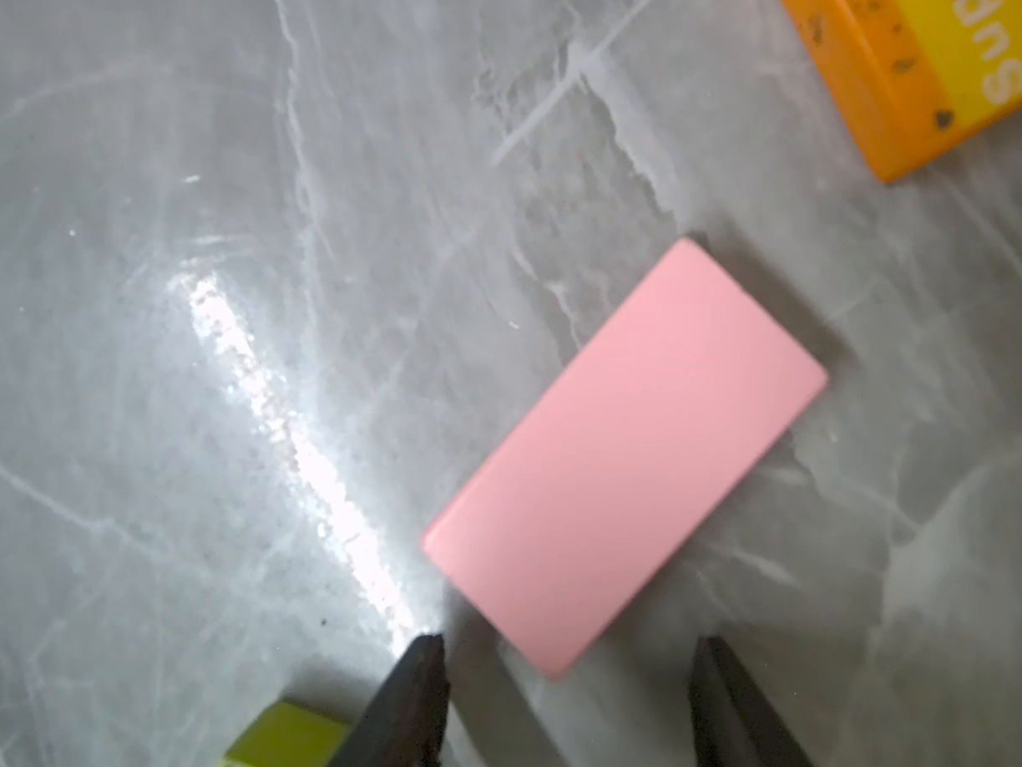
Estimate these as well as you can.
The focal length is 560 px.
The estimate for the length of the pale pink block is 6 cm.
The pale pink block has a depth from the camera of 8 cm.
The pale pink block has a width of 3 cm.
